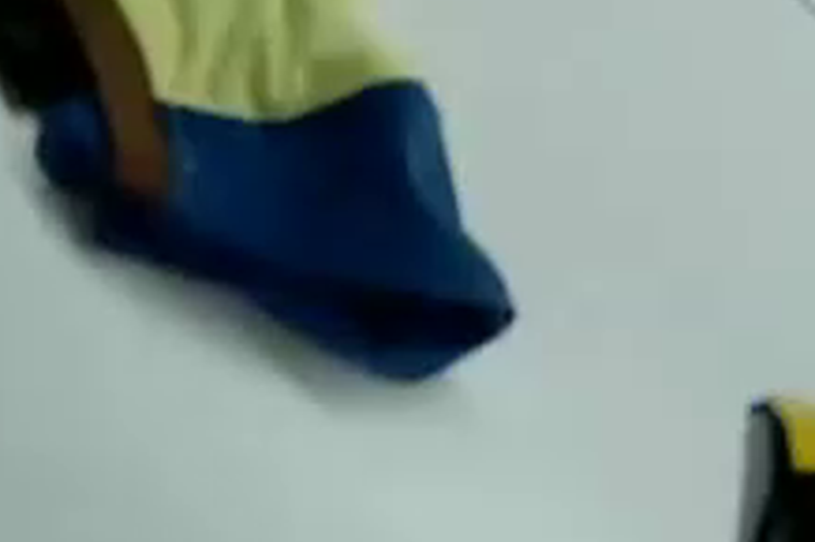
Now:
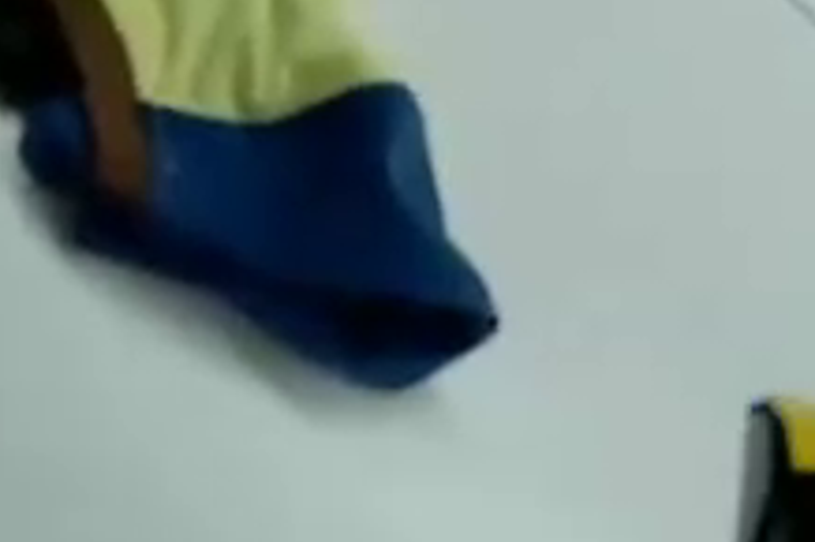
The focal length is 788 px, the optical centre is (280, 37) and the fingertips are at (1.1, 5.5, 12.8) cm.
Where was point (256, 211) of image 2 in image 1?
[273, 207]
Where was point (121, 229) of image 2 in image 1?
[139, 228]
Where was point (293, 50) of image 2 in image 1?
[308, 48]
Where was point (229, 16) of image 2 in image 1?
[244, 14]
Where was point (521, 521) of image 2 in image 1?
[534, 506]
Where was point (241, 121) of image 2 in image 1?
[257, 119]
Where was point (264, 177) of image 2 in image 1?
[281, 174]
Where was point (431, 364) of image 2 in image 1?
[448, 356]
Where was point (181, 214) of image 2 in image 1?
[198, 212]
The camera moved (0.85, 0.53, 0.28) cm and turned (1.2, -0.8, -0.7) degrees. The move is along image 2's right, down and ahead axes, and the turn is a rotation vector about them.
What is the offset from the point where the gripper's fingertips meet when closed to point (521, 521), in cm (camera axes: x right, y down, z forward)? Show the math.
In image 1: (534, 506)
Lens distortion: too large to triangulate
Depth by eye ≈ 20.8 cm
Right of the camera ≈ 7.7 cm
Down from the camera ≈ 15.4 cm
From the fingertips = (right, down, depth) − fingertips = (7.7, 15.4, 20.8) − (1.1, 5.5, 12.8) = (6.6, 9.9, 8.0) cm
Would the fingertips close on that exact spot? no
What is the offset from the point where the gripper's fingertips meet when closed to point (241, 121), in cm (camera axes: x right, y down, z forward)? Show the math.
In image 1: (257, 119)
Lens distortion: small
Corrected for the turn = (257, 119) rotated by (-1.2, 0.8, 0.7) degrees = (267, 135)
Parallax in x = 267 − 241 = 26 px
Pixels from centre = 267 − 280 = -13 px
Depth = (focal length × move right − pixels from centre × move ahead) / parallax = (788 × 0.85 − (-13) × 0.28) / 26 = (669.8 − (-3.64)) / 26 = 673.44 / 26 = 25.9 cm
Right of the camera = (x − centre x) × depth / focal length = (241 − 280) × 25.9 / 788 = -1.3 cm
Down from the camera = (y − centre y) × depth / focal length = (121 − 37) × 25.9 / 788 = 2.8 cm
From the fingertips = (right, down, depth) − fingertips = (-1.3, 2.8, 25.9) − (1.1, 5.5, 12.8) = (-2.4, -2.7, 13.1) cm
Would the fingertips close on that exact spot? no
